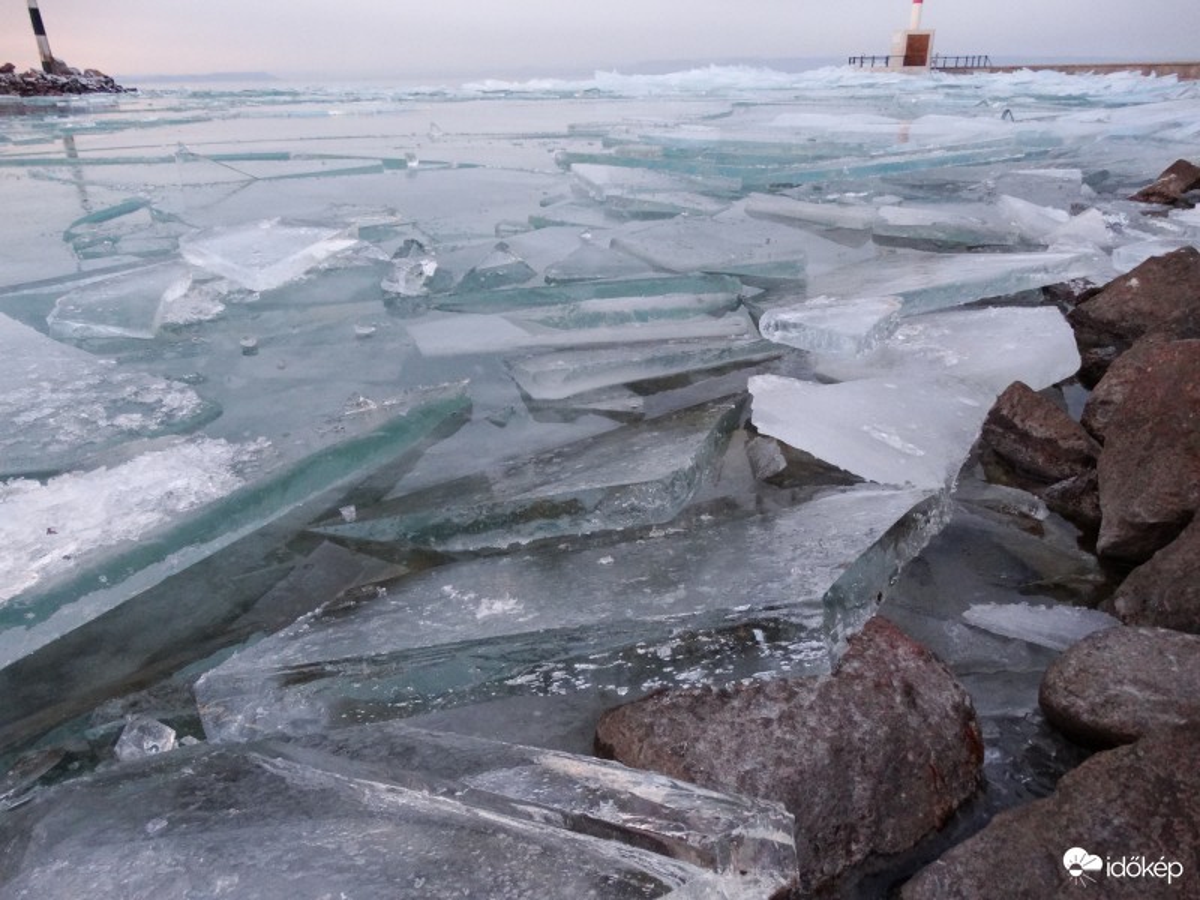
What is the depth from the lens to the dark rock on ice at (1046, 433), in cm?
163.0
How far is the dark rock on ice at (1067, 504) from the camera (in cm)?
152.1
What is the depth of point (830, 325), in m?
1.874
